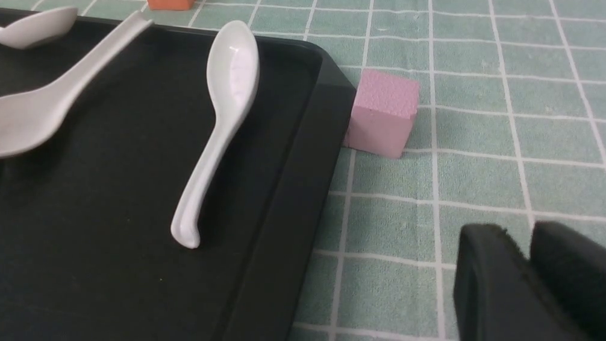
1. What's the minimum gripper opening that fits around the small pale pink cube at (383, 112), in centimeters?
3.3
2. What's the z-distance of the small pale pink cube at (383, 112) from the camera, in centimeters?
28.9
